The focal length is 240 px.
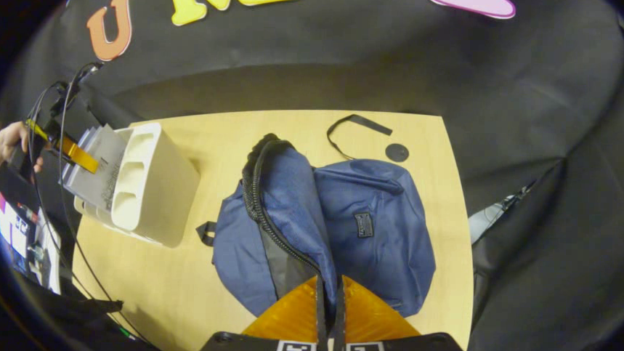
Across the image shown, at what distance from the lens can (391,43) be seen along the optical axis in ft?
1.218

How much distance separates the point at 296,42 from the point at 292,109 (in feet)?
0.798

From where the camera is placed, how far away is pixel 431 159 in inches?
19.65

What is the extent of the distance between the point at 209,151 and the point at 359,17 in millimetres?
517

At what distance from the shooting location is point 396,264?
1.106 ft

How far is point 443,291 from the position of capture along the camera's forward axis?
1.093 feet

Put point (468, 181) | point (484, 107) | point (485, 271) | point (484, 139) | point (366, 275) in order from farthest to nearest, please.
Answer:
point (485, 271) → point (468, 181) → point (484, 139) → point (484, 107) → point (366, 275)

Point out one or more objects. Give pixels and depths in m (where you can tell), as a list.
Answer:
- bookshelf (156, 181): 0.389 m
- lit screen (13, 235)
- blue schoolbag (369, 224): 0.382 m
- small black disc (396, 152): 0.519 m
- table (173, 275): 0.414 m
- black strap (373, 126): 0.574 m

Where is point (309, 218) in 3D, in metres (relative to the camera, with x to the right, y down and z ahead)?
(-0.002, 0.033, 0.155)

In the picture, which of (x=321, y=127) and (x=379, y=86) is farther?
(x=321, y=127)

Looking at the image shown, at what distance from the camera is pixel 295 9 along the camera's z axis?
34.9 cm

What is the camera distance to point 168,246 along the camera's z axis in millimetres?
435

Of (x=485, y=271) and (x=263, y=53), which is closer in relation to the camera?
(x=263, y=53)

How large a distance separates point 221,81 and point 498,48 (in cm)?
66.0

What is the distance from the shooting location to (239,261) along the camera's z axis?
400 millimetres

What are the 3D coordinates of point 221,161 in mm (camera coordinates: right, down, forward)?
(-235, -41, 573)

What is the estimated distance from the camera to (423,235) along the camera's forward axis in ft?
1.166

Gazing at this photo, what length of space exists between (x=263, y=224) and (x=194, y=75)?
1.947ft
